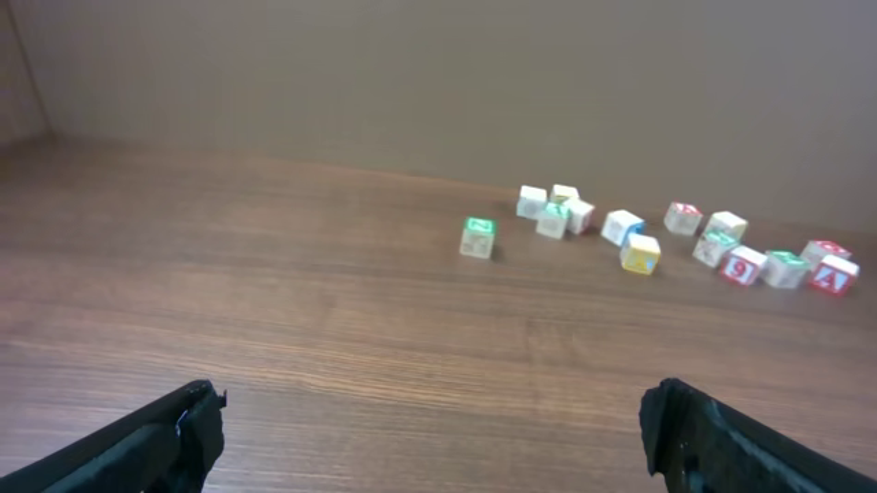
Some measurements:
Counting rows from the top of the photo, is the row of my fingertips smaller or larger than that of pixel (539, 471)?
smaller

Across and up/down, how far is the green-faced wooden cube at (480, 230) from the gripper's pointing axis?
right: 4.0 cm; down: 10.9 cm

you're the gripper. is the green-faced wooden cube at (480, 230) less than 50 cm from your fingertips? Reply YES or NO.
YES

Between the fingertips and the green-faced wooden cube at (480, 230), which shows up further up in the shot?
the green-faced wooden cube at (480, 230)

